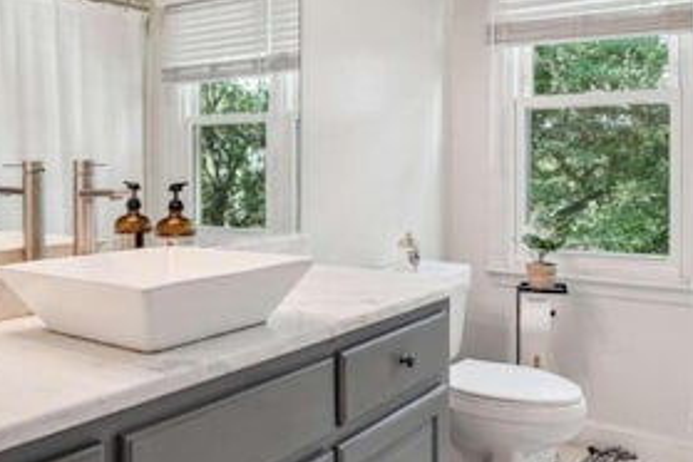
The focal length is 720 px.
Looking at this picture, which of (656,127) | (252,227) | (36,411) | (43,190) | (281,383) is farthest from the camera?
(656,127)

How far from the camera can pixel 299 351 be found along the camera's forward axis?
139cm

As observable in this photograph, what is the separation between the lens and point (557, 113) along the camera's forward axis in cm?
294

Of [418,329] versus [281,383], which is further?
[418,329]

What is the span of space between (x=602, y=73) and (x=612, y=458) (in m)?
1.50

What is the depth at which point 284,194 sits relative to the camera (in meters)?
2.25

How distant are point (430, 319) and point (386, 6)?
1362 mm

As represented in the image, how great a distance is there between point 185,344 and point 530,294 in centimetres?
182

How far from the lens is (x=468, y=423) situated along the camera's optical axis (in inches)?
91.0

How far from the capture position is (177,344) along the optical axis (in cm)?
126

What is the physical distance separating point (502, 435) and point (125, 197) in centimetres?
134

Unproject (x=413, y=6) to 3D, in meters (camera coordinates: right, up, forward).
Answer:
(0.28, 0.91, 2.82)

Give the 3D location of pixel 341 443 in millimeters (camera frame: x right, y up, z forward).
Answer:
(-6, -425, 1504)

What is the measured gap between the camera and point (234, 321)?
1.35 m

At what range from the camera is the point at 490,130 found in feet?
9.92

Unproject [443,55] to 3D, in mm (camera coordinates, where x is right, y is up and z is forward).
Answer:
(427, 766, 3051)

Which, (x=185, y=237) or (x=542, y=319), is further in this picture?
(x=542, y=319)

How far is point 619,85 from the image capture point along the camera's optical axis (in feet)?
9.03

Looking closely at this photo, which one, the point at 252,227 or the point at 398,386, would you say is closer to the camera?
the point at 398,386

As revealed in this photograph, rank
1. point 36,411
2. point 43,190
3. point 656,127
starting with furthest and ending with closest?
point 656,127 → point 43,190 → point 36,411

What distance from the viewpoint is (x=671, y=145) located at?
265cm

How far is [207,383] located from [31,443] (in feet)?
0.99

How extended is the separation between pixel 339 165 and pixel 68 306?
132cm
